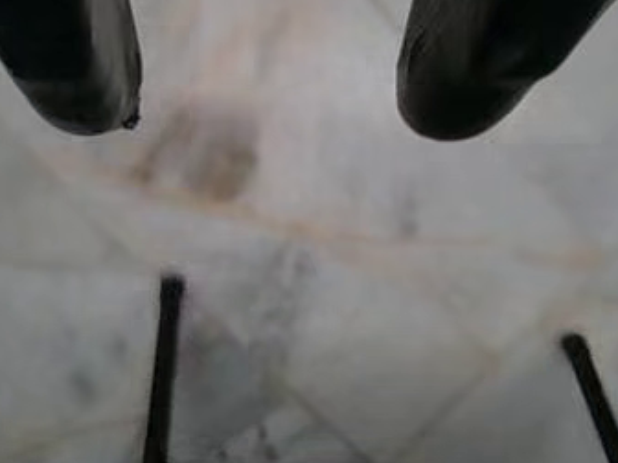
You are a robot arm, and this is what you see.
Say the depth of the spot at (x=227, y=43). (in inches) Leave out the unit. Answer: 25.5
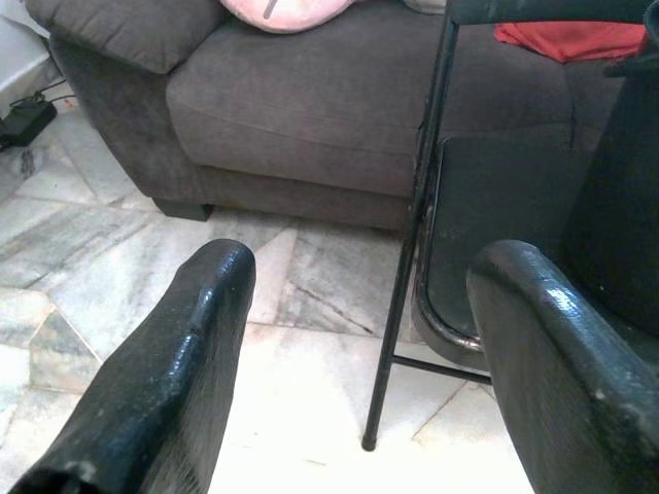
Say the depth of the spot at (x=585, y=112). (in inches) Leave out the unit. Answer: 26.0
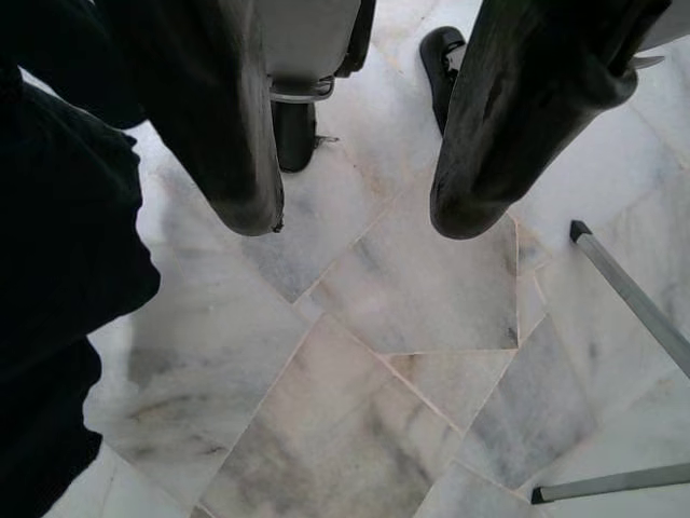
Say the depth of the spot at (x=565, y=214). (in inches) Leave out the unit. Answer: 27.1
